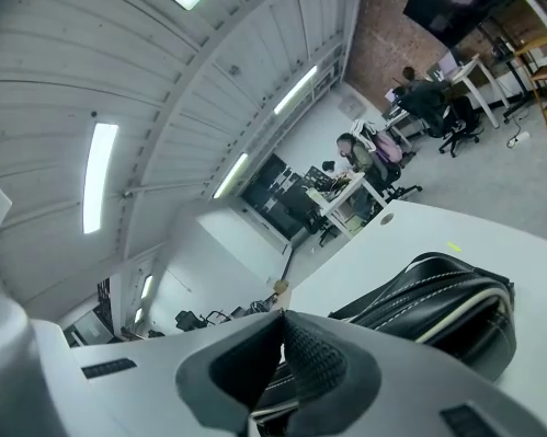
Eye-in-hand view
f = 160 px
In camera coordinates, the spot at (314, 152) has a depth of 12 feet.
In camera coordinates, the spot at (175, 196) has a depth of 9 feet.
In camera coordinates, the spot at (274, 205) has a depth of 14 feet.
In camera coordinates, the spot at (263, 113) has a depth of 9 feet.
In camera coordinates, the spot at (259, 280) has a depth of 9 feet.
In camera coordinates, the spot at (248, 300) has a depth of 10 feet.
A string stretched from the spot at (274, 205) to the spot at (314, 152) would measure 5 feet.
